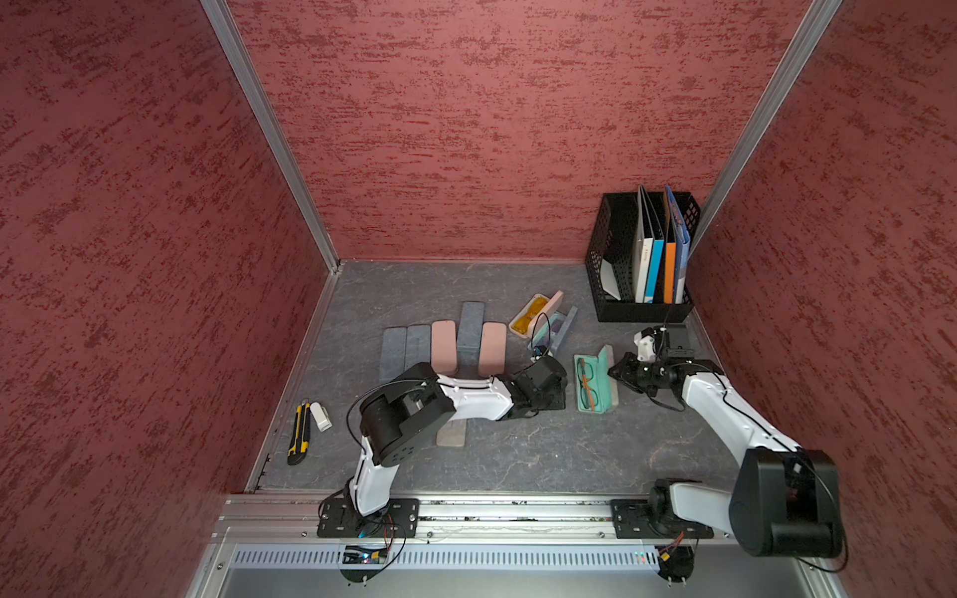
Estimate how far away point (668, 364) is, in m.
0.662
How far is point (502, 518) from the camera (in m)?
0.774
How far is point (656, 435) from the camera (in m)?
0.877
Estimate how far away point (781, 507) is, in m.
0.416
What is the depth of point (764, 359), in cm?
89.4
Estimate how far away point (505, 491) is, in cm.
79.8
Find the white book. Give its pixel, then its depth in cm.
(642, 252), 90.1 cm
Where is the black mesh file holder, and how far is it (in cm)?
(609, 262), 121.8 cm
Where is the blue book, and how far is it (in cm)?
(682, 248), 86.7 cm
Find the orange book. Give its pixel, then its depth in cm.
(669, 251), 88.7 cm
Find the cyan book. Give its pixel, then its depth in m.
(654, 280), 0.968 m
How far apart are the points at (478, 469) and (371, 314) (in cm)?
55.1
